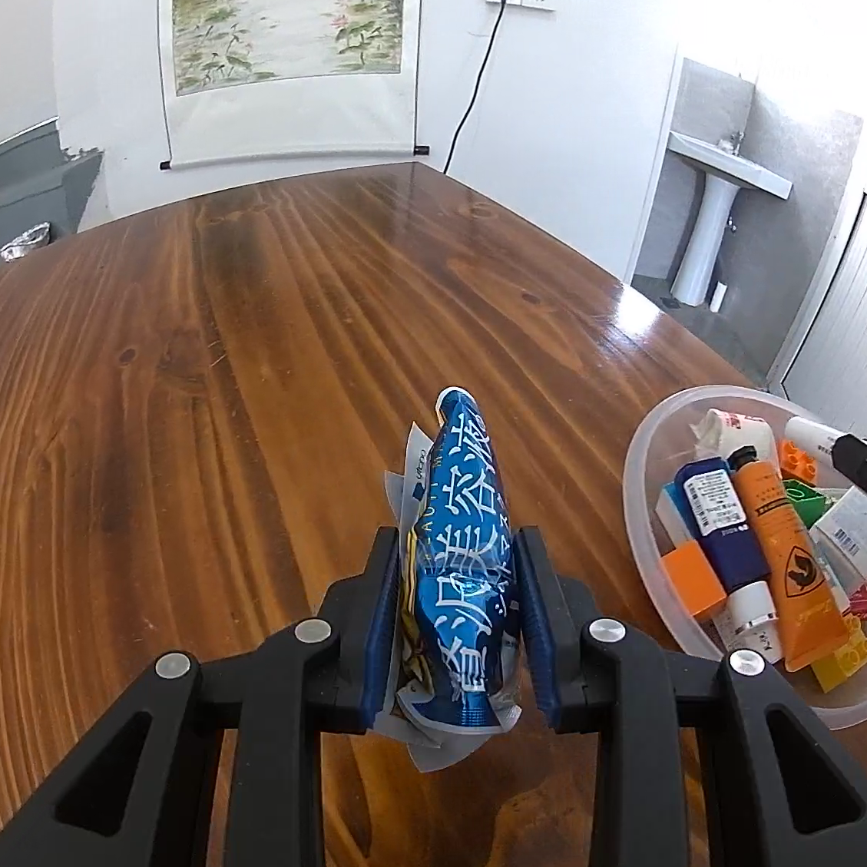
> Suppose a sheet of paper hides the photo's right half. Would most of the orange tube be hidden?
Yes
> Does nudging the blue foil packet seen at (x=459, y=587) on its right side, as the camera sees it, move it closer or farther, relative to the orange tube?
Farther
